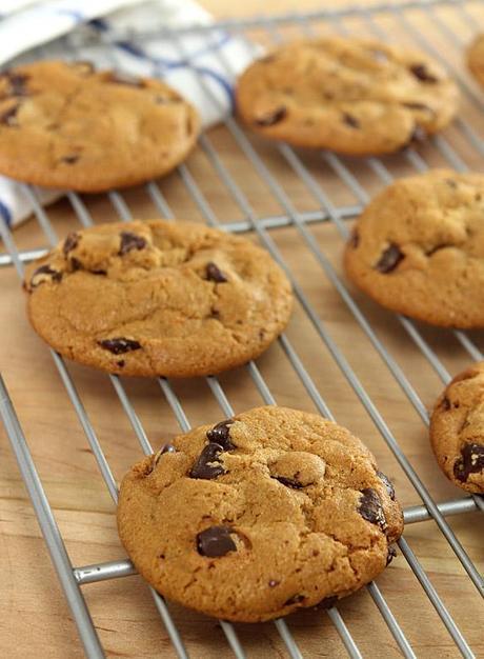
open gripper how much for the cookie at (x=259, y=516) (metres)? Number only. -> 0.077
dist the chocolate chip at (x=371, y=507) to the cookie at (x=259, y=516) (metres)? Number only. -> 0.031
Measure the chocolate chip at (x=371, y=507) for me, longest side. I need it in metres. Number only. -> 0.012
